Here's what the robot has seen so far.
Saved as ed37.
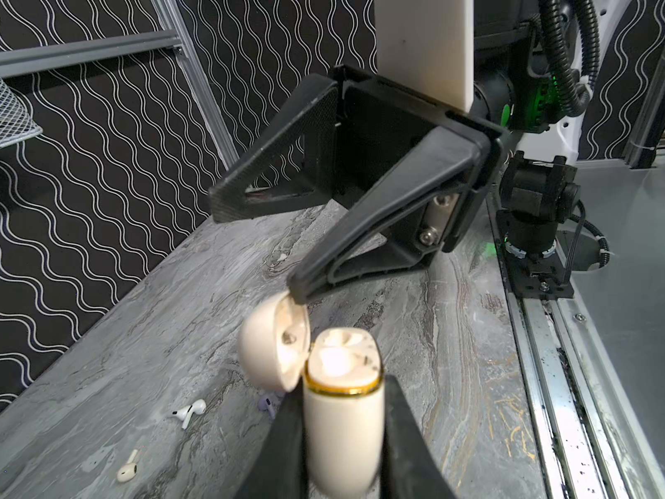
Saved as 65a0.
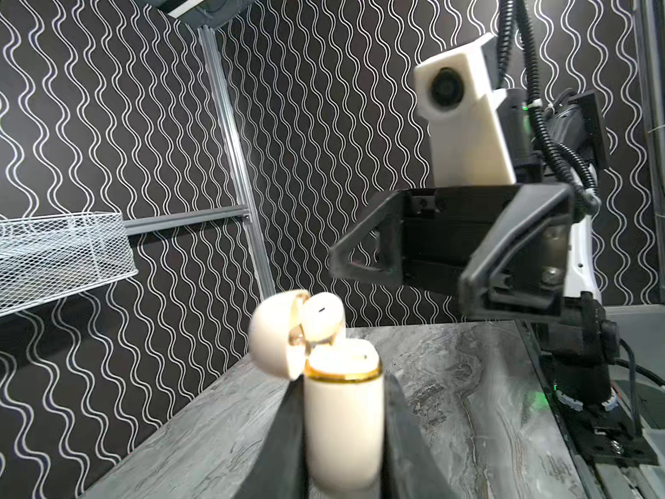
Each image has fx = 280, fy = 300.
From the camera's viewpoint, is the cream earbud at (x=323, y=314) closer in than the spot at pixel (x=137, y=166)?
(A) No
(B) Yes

(B) Yes

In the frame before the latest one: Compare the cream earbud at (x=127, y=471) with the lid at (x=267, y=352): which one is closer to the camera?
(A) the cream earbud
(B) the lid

(B) the lid

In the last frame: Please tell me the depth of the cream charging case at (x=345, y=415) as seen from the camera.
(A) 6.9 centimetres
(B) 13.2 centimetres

(A) 6.9 centimetres

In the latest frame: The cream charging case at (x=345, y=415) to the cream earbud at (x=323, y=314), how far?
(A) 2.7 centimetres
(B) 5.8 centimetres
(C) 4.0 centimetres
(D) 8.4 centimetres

(C) 4.0 centimetres

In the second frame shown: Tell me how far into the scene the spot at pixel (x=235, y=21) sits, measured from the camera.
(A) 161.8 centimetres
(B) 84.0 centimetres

(B) 84.0 centimetres

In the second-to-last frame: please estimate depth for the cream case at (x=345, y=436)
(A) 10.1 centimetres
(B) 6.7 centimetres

(B) 6.7 centimetres

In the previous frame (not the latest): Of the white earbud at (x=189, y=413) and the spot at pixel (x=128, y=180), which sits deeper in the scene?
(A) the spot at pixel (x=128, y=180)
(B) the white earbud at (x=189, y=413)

(A) the spot at pixel (x=128, y=180)

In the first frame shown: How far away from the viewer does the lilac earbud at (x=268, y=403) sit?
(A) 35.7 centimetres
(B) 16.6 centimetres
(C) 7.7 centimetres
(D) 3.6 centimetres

(A) 35.7 centimetres

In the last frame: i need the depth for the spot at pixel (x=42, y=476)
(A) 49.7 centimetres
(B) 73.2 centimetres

(A) 49.7 centimetres

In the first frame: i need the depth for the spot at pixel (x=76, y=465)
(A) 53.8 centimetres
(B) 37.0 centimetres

(B) 37.0 centimetres

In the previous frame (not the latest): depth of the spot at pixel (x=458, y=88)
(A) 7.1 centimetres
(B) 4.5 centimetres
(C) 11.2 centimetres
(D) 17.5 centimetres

(C) 11.2 centimetres

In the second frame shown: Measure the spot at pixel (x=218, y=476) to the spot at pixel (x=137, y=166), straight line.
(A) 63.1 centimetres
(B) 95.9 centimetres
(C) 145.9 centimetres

(A) 63.1 centimetres

